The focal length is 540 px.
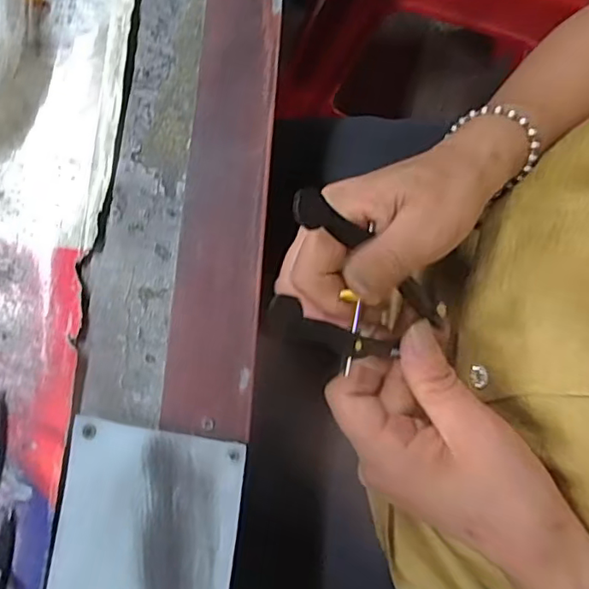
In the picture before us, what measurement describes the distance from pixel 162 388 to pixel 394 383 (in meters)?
0.122

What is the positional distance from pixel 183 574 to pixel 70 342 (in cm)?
13.7

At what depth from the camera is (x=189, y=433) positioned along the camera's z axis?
11.71 inches

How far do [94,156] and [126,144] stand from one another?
0.072 feet

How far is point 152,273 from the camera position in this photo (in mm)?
310

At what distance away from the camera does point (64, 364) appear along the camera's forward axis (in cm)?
28.6

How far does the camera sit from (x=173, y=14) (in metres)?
0.332

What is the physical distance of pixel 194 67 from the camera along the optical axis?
331 millimetres

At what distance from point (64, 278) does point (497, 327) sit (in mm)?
239

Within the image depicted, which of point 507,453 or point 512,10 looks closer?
point 507,453

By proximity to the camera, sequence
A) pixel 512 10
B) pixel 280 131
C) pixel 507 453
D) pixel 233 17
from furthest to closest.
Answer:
pixel 512 10
pixel 280 131
pixel 233 17
pixel 507 453

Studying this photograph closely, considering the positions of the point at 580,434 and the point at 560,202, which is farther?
the point at 560,202

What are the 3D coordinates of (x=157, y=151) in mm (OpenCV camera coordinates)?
(-88, -89, 320)

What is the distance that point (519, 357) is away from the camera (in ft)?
1.011

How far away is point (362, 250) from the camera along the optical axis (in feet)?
0.856

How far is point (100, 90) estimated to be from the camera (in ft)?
1.023

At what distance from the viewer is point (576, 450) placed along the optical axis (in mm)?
276

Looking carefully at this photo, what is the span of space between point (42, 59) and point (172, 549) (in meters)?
0.303

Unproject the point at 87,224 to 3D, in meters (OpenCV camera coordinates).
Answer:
(-0.126, -0.042, 0.300)

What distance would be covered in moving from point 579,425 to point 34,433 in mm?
266

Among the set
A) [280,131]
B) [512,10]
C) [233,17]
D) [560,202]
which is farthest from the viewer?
[512,10]

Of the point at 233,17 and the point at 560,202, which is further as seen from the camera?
the point at 233,17

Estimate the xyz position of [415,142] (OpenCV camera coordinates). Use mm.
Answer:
(93, -132, 495)
